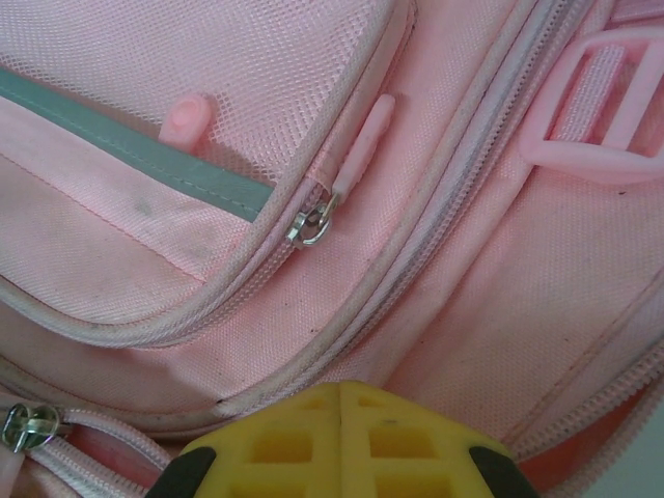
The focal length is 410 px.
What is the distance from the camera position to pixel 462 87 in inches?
3.67

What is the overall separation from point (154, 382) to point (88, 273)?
1.41 inches

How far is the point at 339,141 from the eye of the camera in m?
0.097

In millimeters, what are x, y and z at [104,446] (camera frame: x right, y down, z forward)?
(-56, 48, 101)

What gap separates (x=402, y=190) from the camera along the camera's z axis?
0.093 m

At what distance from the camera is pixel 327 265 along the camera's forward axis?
94 mm

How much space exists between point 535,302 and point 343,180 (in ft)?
0.159

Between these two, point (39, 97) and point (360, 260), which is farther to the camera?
point (39, 97)

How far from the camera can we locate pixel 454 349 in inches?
3.39

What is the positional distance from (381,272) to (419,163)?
0.088 ft

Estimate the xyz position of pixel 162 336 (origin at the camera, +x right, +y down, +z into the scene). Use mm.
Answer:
(-41, 20, 99)

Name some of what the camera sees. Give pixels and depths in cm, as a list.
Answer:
- backpack (436,259): 8.8 cm

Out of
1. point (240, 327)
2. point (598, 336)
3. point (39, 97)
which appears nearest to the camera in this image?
point (598, 336)

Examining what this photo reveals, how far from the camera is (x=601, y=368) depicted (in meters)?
0.079

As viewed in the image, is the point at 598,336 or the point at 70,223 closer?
the point at 598,336

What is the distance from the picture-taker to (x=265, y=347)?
0.321ft

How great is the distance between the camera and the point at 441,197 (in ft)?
0.292

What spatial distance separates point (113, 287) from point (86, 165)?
0.133ft
